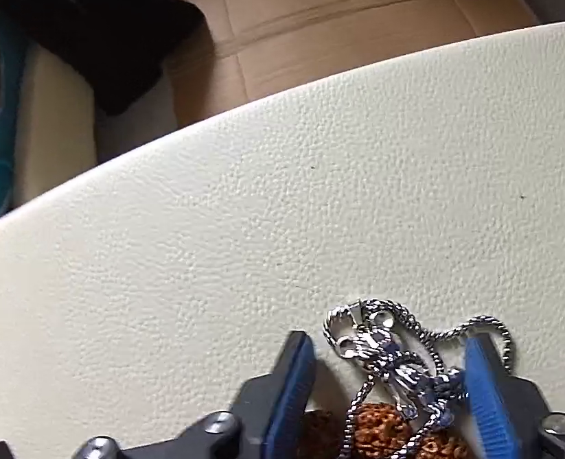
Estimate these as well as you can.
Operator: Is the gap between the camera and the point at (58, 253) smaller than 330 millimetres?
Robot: yes
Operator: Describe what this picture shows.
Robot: A gripper with blue-padded fingers is over a silver chain and a rough brown beaded item on a textured off-white surface, with cardboard and a dark item in the background.
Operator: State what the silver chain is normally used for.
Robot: It is normally worn as jewelry, such as around the neck.
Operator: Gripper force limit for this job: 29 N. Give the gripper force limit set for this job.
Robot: 29 N
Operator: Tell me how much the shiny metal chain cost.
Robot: The photo can't show its price.
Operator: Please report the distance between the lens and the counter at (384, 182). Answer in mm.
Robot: around 135 millimetres
